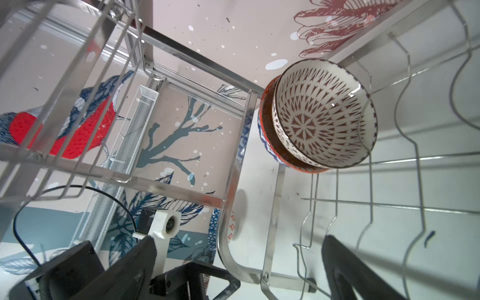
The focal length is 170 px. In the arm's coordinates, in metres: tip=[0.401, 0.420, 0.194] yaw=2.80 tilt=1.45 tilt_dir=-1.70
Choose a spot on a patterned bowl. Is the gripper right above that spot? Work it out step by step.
Patterned bowl: at (320, 101)
Spot straight below the gripper: (404, 284)
Gap right in the image ≈ 0.054 m (measured in the arm's xy plane; from this camera angle, the point appears left of the landing spot)
Gap up in the image ≈ 0.159 m
Image right, in the arm's axes = (cos(yaw), sin(yaw)) = (cos(2.80), sin(2.80)) = (-0.942, 0.335)
Image up, in the arm's axes = (-sin(yaw), cos(yaw)) = (-0.335, -0.942)
Move = gap right × image right + gap up × image up = 0.054 × (-0.942, 0.335) + 0.159 × (-0.335, -0.942) = (-0.104, -0.132) m
New position = tip + move = (0.401, 0.420) + (-0.104, -0.132) = (0.297, 0.288) m
Length of the move = √((-0.104)² + (-0.132)²) = 0.168 m
Lined up (within 0.02 m)? 0.168 ≥ 0.02, so no
